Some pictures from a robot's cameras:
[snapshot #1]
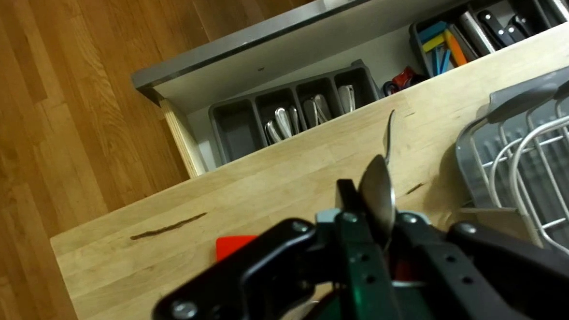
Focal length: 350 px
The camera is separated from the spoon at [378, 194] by 137 millimetres.
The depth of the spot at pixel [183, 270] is 370 millimetres.
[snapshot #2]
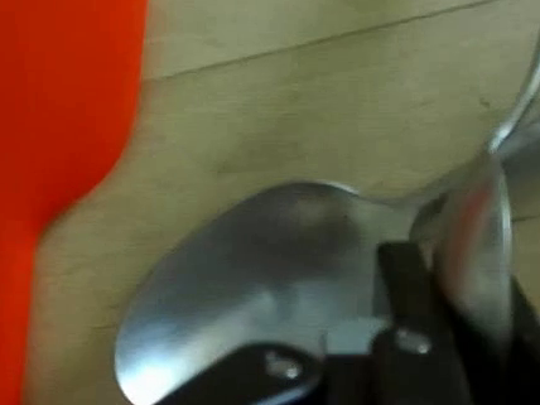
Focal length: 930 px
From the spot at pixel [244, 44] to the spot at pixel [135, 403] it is 80 millimetres.
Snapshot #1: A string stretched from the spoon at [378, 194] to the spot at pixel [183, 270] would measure 292 millimetres.
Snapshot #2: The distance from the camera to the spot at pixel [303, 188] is 194 millimetres.
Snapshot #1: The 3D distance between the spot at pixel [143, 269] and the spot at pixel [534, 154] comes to 411 millimetres.
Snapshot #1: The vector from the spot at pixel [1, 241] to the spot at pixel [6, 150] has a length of 325 millimetres.
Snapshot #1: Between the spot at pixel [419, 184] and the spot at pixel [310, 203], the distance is 120 millimetres.
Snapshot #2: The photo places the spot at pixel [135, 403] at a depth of 193 millimetres.
